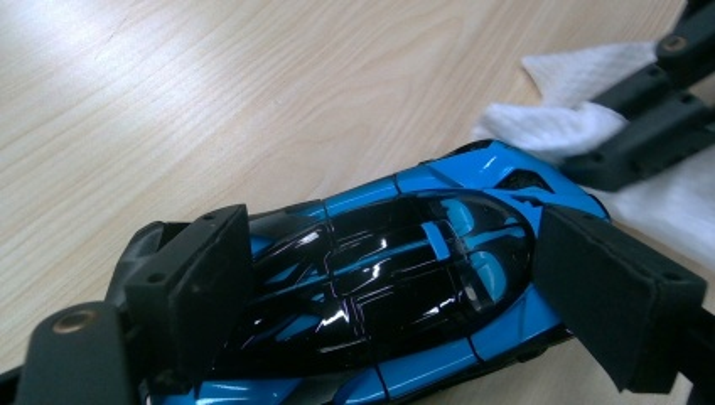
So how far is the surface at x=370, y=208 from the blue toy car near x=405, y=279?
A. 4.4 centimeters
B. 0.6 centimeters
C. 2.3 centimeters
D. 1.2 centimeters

C. 2.3 centimeters

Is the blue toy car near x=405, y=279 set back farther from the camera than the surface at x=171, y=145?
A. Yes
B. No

B. No

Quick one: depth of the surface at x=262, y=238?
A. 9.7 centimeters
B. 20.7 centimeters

A. 9.7 centimeters

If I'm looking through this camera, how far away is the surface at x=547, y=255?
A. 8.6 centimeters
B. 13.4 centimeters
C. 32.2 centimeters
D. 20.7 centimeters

A. 8.6 centimeters

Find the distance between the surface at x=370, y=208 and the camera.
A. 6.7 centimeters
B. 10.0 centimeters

B. 10.0 centimeters

